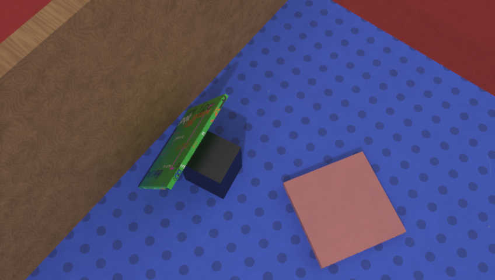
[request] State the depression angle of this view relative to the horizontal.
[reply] about 67 deg
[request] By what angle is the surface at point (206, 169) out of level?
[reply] about 0 deg
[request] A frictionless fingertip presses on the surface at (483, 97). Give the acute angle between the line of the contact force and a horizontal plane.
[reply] about 90 deg
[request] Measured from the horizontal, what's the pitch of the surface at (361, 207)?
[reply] about 0 deg
